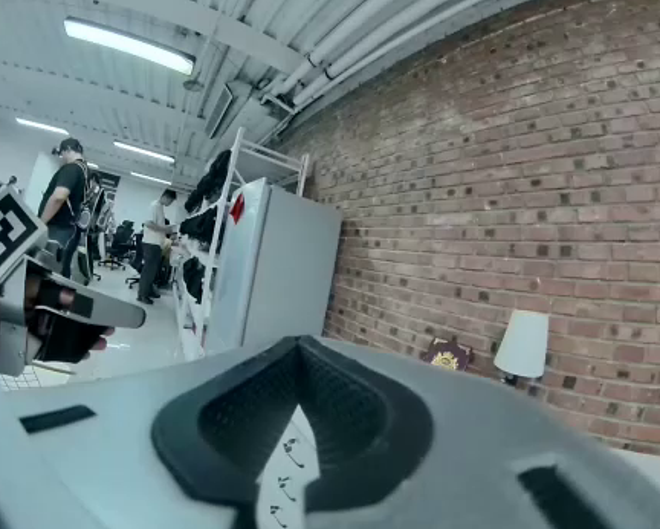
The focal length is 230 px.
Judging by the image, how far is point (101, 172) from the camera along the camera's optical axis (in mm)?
3503

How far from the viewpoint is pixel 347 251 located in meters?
1.397

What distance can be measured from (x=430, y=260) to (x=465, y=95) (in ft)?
2.631

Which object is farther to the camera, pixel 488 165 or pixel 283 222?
pixel 283 222

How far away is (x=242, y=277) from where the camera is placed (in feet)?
3.407

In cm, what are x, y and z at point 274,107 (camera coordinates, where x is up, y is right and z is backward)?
(158.5, -53.8, -195.1)

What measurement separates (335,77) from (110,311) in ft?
5.935

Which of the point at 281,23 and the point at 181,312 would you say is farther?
the point at 181,312

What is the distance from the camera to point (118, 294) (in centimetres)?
284.3

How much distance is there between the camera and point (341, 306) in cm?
138.0

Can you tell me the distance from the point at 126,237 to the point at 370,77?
6.090 meters

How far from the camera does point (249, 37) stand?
121.7cm

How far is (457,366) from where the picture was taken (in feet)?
2.573

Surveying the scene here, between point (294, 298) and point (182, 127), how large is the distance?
11.587 feet

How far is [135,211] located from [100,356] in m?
4.177

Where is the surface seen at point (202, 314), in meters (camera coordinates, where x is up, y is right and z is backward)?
(-0.353, -0.832, -1.392)

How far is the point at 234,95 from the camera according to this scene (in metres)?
1.746

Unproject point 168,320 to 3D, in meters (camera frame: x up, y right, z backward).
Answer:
(-0.801, -2.066, -2.585)

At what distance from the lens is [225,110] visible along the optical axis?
197.7 cm

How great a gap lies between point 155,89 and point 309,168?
8.178 feet

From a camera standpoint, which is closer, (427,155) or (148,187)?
(427,155)

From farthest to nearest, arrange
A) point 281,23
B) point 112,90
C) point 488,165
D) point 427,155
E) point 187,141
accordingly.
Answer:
point 187,141 → point 112,90 → point 281,23 → point 427,155 → point 488,165

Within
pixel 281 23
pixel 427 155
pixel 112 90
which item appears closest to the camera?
pixel 427 155
